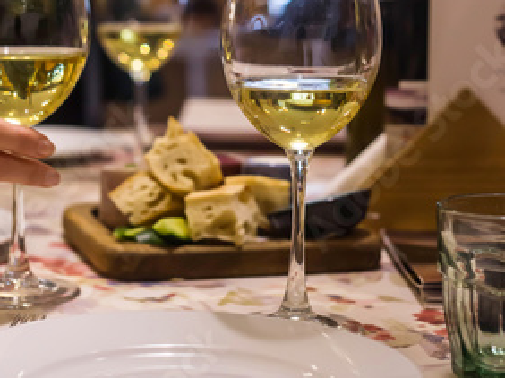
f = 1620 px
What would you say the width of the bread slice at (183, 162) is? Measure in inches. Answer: about 2.2 in
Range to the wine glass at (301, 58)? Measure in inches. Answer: about 39.9 in
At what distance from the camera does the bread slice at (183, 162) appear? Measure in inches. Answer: about 47.4 in
